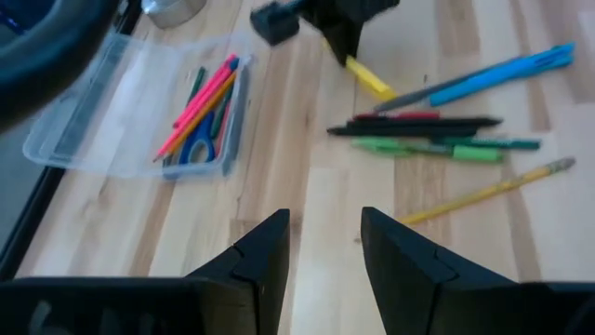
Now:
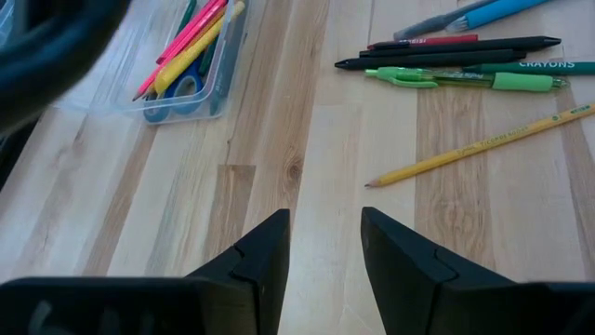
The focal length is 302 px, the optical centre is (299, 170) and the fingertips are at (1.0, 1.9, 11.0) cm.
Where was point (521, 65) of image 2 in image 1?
[473, 140]
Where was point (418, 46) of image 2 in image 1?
[394, 119]
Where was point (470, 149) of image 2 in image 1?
[436, 209]
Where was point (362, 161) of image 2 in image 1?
[350, 219]
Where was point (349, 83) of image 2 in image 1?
[338, 149]
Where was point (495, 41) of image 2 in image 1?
[453, 118]
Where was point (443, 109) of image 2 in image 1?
[415, 174]
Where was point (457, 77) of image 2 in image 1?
[425, 148]
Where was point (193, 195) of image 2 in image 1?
[210, 246]
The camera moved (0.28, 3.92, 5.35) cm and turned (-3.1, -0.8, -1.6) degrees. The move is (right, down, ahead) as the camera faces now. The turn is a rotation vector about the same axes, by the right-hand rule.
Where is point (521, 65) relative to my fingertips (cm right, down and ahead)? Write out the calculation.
Match in image 1: (473, 140)
Lens distortion: small
With the camera's turn undone = (473, 140) rotated by (3.1, 0.8, 1.6) degrees = (481, 128)
Shift in y = 128 - 65 = 63 px
Pixels from centre = 128 - 170 = -42 px
Depth = (focal length × move down - pixels from centre × move ahead) / shift = (302 × 3.92 - (-42) × 5.35) / 63 = (1183.84 - (-224.7)) / 63 = 1408.54 / 63 = 22.4 cm
Right of the camera ≈ 16.6 cm
Down from the camera ≈ -7.9 cm
From the fingertips = (right, down, depth) - fingertips = (16.6, -7.9, 22.4) - (1.0, 1.9, 11.0) = (15.6, -9.8, 11.4) cm
Between the fingers? no
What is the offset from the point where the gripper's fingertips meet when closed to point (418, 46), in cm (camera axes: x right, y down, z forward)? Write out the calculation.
Match in image 1: (394, 119)
Lens distortion: small
With the camera's turn undone = (394, 119) rotated by (3.1, 0.8, 1.6) degrees = (401, 105)
Shift in y = 105 - 46 = 59 px
Pixels from centre = 105 - 170 = -65 px
Depth = (focal length × move down - pixels from centre × move ahead) / shift = (302 × 3.92 - (-65) × 5.35) / 59 = (1183.84 - (-347.75)) / 59 = 1531.59 / 59 = 26.0 cm
Right of the camera ≈ 10.3 cm
Down from the camera ≈ -10.8 cm
From the fingertips = (right, down, depth) - fingertips = (10.3, -10.8, 26.0) - (1.0, 1.9, 11.0) = (9.3, -12.7, 15.0) cm
Between the fingers? no
